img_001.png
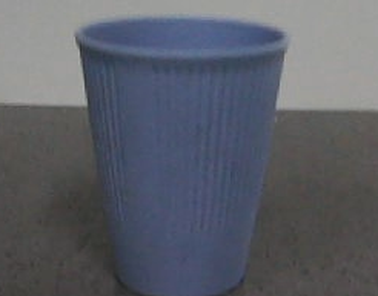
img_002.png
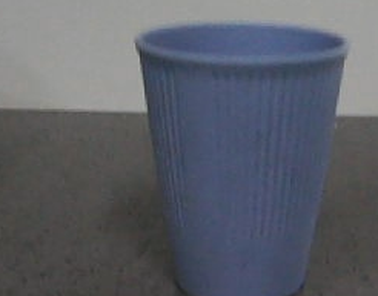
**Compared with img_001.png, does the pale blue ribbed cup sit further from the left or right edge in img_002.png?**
Left.

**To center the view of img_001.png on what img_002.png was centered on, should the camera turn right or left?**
Left.

